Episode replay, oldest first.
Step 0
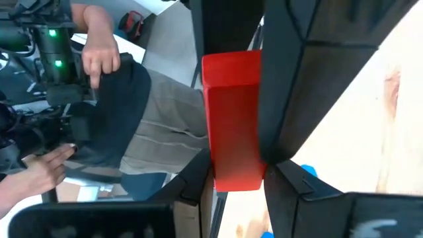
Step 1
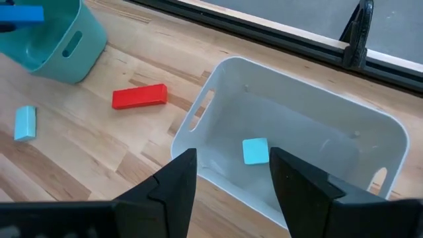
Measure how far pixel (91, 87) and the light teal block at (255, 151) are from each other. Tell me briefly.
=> Around 31.3 cm.
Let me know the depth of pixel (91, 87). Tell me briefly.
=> Pixel (91, 87) sits about 38.4 cm away.
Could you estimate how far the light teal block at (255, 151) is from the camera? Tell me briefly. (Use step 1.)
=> Close to 25.8 cm.
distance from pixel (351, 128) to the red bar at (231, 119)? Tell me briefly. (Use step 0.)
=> Just about 26.8 cm.
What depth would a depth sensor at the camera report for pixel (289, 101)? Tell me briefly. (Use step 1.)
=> Looks like 27.1 cm.
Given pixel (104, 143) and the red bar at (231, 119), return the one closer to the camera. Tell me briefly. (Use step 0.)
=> The red bar at (231, 119) is closest.
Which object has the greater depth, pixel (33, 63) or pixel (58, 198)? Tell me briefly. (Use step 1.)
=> Farther: pixel (33, 63)
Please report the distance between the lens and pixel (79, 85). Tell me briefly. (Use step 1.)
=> About 39.2 cm from the camera.
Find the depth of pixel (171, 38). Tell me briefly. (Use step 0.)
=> Roughly 282.1 cm from the viewpoint.
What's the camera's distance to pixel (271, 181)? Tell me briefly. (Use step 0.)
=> Around 8.1 cm.
